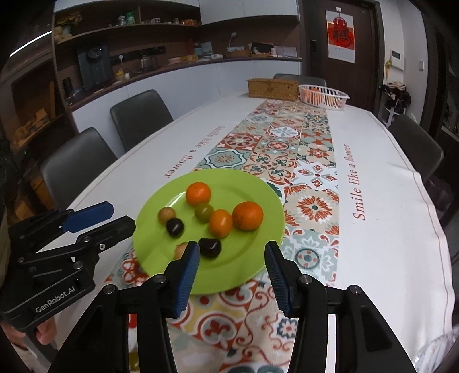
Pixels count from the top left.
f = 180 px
**How wide should I open the fingers to get around the orange at (247,214) in meters? Just the number.**
0.039

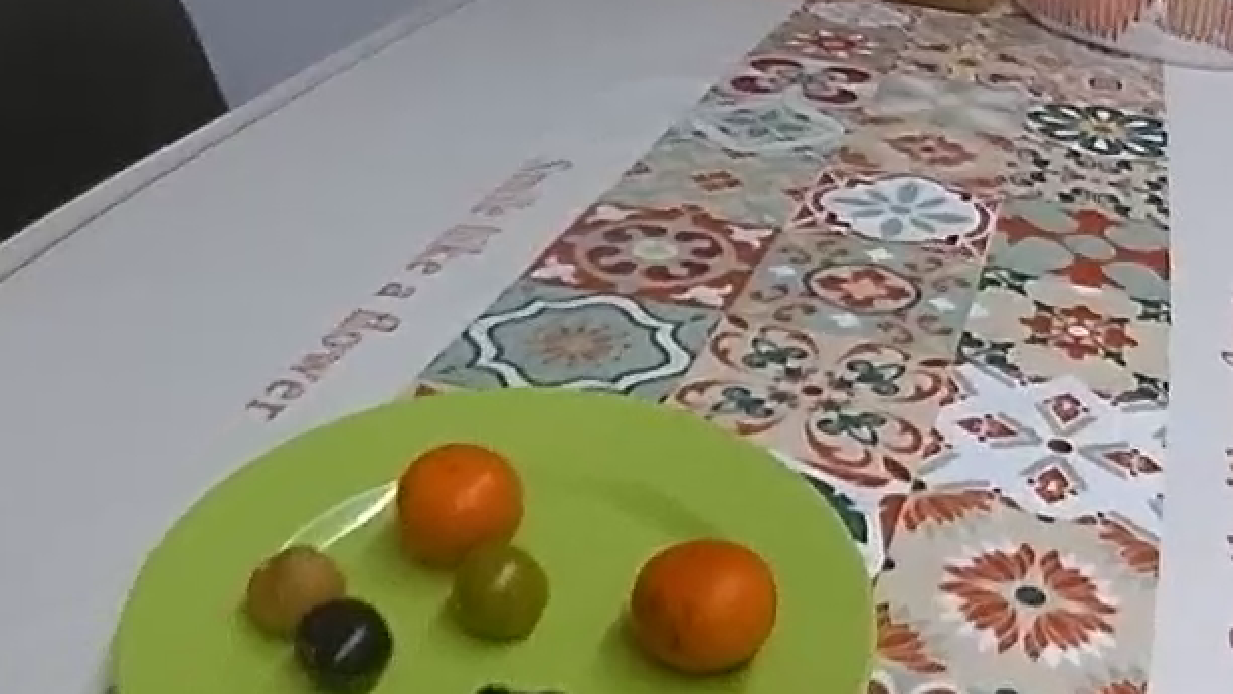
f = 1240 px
**How wide should I open the fingers to get around the small orange fruit at (707,598) in meters? Just the number.**
0.040

